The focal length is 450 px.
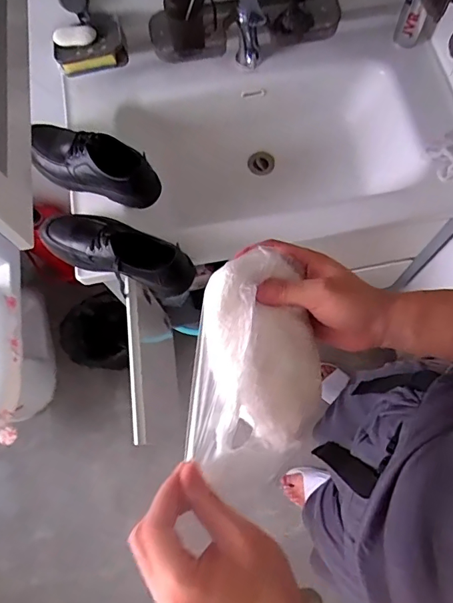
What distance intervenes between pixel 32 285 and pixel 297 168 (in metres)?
0.979

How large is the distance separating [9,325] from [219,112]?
0.791 m

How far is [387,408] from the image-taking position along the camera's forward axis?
571mm

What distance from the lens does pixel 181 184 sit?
46.72 inches

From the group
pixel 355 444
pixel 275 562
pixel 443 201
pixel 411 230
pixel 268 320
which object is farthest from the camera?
pixel 411 230

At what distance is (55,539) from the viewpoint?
1402mm

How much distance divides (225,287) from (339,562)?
1.489ft

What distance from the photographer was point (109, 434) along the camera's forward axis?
1.446m

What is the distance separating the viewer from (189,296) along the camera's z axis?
1.314 m

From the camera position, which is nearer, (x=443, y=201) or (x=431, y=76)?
(x=443, y=201)

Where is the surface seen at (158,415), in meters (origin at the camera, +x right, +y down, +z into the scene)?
(-0.216, 0.365, 1.451)

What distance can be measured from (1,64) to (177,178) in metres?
0.667

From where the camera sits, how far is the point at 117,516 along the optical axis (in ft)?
4.458

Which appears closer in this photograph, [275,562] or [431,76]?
[275,562]

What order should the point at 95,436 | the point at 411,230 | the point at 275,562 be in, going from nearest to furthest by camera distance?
the point at 275,562 < the point at 411,230 < the point at 95,436

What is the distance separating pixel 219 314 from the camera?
36.9 centimetres

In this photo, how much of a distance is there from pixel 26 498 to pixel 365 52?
1.558 metres

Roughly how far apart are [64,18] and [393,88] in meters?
0.709

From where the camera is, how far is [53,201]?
4.557ft

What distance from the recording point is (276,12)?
38.39 inches

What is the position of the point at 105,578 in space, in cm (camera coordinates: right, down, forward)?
(-36.0, 83.2, 137.7)

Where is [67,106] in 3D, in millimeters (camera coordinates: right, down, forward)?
(-340, -420, 965)
